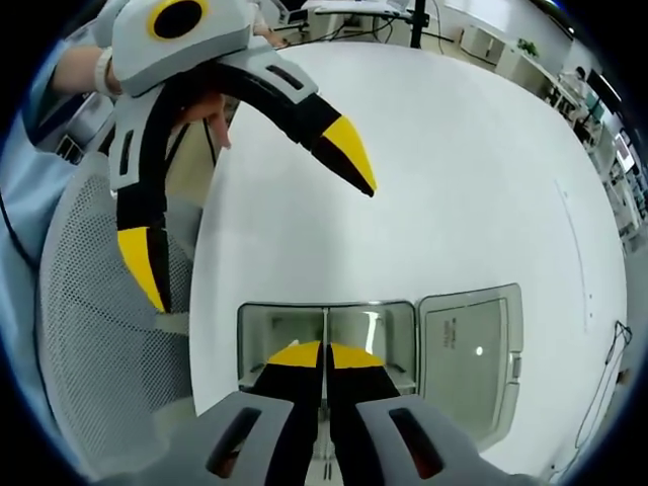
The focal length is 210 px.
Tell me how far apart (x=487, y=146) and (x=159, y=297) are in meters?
0.40

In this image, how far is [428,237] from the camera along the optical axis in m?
0.18

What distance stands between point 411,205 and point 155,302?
221 millimetres

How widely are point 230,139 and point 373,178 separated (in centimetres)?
23.3

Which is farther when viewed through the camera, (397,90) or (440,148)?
(397,90)

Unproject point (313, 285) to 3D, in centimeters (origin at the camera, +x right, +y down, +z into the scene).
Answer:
(-1.0, 3.1, 17.8)

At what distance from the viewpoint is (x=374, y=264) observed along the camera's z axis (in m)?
0.18

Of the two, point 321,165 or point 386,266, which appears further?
point 321,165

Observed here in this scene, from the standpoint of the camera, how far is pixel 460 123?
9.40 inches

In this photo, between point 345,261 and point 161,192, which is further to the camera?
point 345,261

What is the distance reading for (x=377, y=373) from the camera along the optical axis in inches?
2.91

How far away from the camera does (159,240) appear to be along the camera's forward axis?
92 millimetres

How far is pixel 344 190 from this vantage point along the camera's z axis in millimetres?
206

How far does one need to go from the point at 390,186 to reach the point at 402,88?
0.23 meters

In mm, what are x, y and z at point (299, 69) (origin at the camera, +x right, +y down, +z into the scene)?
(-15, -107, 95)

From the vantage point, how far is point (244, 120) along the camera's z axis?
259mm

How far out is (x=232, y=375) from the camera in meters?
0.15

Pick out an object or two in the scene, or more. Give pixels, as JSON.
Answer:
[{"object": "clear divider", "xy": [324, 326]}]
